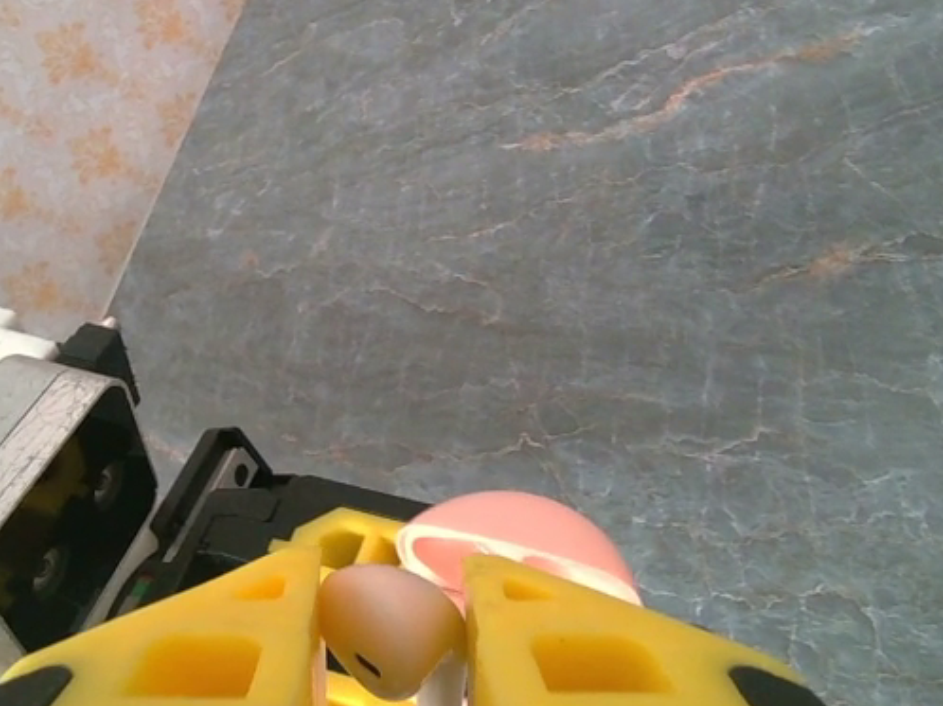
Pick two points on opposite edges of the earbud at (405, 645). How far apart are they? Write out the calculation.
Real size ≈ 1.4 cm
Opposite edges: (364, 686), (450, 602)
Size in pixels = √((450 − 364)² + (686 − 602)²) = 120 px
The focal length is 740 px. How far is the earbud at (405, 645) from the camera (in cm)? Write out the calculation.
Depth = focal length × real size / size in pixels = 740 × 1.4 / 120 = 8.6 cm
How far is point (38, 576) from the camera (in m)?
0.122
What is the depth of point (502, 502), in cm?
14.4
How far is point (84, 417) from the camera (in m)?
0.125
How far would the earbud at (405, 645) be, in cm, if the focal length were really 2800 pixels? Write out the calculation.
Depth = focal length × real size / size in pixels = 2800 × 1.4 / 120 = 32.7 cm
